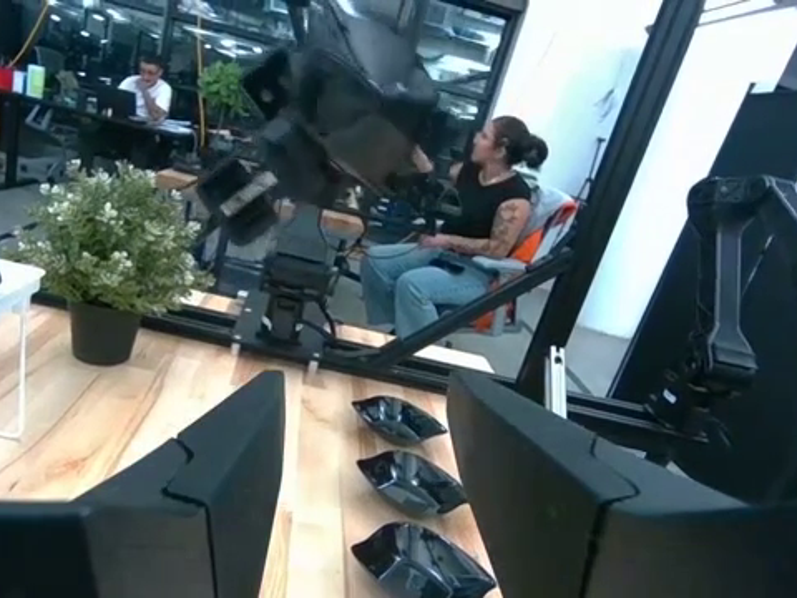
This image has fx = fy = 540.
To get the green potted plant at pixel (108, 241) more centred, should the arm rotate the camera a bit left?
Yes
If you were aiming the camera, would you swing it right or left to put the green potted plant dead centre?
Left
